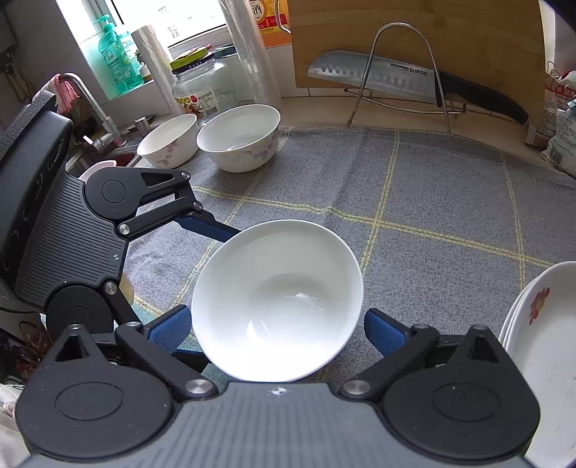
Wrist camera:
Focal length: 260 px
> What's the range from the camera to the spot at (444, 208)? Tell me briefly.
Along the camera's viewing axis, the spot at (444, 208) is 22.1 cm out.
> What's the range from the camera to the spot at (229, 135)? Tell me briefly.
Along the camera's viewing axis, the spot at (229, 135) is 34.8 cm out.
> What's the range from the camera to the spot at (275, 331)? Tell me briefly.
Along the camera's viewing axis, the spot at (275, 331) is 17.3 cm out.
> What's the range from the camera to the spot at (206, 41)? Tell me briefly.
Along the camera's viewing axis, the spot at (206, 41) is 50.7 cm out.
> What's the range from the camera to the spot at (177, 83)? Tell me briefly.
Along the camera's viewing axis, the spot at (177, 83) is 39.7 cm out.
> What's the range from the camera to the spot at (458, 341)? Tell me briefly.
Along the camera's viewing axis, the spot at (458, 341) is 7.5 cm out.
